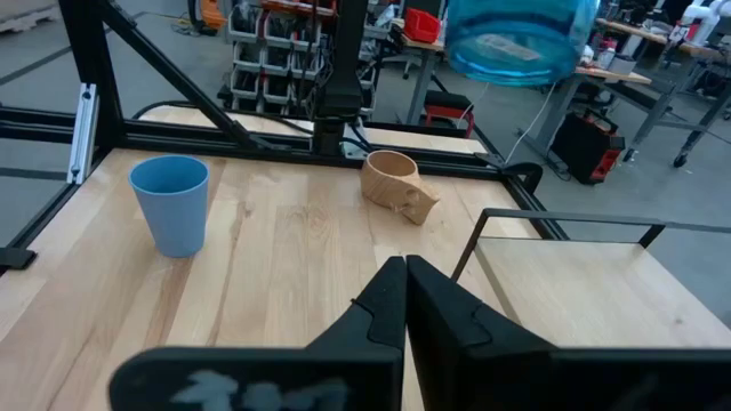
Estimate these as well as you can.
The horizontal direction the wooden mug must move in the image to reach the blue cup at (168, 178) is left.
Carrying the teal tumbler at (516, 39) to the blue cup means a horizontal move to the left in the frame.
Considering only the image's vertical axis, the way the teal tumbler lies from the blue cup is up.
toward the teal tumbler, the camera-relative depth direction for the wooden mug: closer
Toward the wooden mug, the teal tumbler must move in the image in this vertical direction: down.
